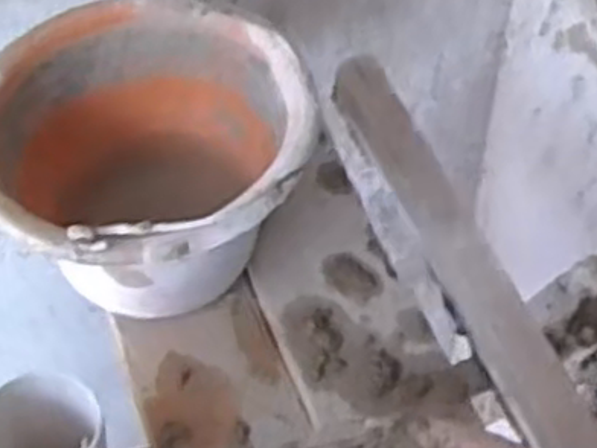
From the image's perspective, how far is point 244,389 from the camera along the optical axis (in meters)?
0.809

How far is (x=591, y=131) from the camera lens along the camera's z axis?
111.2cm

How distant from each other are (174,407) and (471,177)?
0.675m

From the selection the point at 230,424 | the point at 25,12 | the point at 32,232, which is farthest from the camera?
the point at 25,12

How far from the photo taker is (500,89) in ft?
4.120

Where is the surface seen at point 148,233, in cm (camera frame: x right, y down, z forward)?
(-9.7, 0.6, 68.2)

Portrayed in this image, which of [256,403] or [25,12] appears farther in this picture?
[25,12]

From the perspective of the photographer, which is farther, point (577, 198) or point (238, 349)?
point (577, 198)

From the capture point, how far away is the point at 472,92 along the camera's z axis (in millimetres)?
1261

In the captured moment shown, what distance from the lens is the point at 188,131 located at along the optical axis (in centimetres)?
89.0

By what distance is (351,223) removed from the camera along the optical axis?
0.917 meters

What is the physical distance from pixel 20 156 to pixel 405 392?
350mm

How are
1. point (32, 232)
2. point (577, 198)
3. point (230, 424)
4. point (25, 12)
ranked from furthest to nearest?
point (577, 198) > point (25, 12) > point (230, 424) > point (32, 232)

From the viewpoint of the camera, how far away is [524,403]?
822mm

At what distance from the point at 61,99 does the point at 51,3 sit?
0.148 meters

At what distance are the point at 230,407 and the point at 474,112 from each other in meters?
0.610

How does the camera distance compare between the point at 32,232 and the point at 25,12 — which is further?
the point at 25,12

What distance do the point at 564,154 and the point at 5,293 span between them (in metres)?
0.664

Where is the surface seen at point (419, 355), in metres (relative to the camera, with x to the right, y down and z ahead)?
(0.093, 0.102, 0.828)

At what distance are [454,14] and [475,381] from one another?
44.7 cm

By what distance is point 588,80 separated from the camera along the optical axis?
108.7 cm

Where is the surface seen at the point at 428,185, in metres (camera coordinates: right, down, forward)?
(0.113, -0.034, 0.941)

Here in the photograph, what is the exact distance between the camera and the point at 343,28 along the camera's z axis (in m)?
1.113
